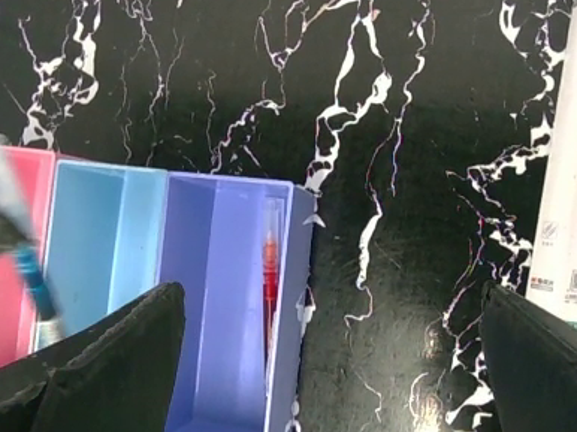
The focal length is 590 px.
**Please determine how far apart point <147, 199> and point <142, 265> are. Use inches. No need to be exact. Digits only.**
2

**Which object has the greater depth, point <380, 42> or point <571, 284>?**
point <380, 42>

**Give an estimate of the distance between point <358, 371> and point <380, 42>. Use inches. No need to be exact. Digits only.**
8

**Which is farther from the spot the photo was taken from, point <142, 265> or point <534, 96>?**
point <142, 265>

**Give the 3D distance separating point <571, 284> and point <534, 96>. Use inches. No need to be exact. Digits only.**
5

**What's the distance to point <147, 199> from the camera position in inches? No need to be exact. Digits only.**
16

